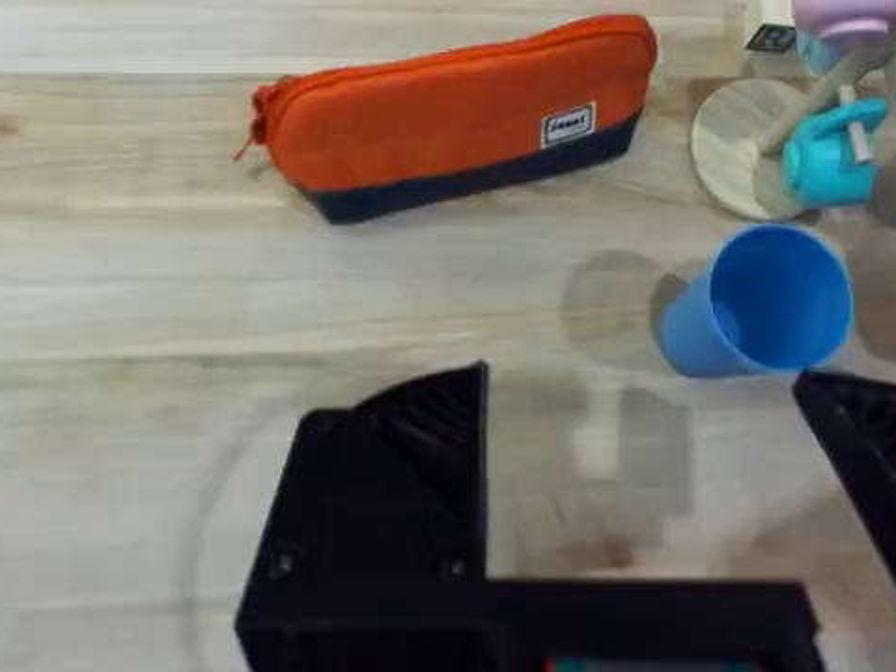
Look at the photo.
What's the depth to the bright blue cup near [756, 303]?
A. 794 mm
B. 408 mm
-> B. 408 mm
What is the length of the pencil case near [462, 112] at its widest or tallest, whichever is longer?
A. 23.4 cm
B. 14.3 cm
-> A. 23.4 cm
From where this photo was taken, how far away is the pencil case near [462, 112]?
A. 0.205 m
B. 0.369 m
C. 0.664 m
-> B. 0.369 m
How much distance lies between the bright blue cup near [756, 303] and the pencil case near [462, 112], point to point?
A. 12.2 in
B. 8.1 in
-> B. 8.1 in
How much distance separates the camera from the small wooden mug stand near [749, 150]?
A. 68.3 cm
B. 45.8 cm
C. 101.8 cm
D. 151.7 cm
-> B. 45.8 cm
